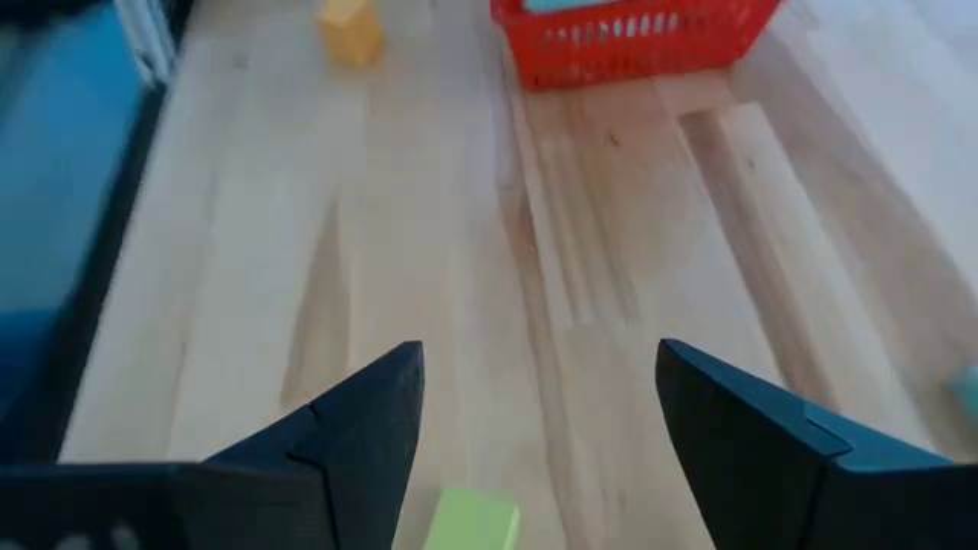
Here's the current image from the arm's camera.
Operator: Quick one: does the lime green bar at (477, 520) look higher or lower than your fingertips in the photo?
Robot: In the photo, the lime green bar at (477, 520) appears lower than the fingertips.
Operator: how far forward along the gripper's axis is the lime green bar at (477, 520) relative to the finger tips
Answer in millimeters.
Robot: 48 millimeters more.
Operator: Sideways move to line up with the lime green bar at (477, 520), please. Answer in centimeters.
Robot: Estimate: 1.9 centimeters left.
